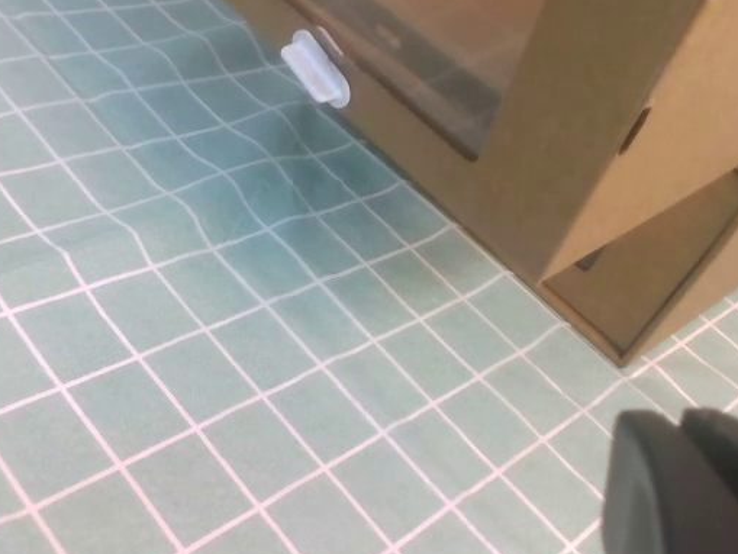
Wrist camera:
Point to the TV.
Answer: not in frame
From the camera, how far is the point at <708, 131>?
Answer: 33.5 centimeters
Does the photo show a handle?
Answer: yes
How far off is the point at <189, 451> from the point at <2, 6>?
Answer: 37.0 centimeters
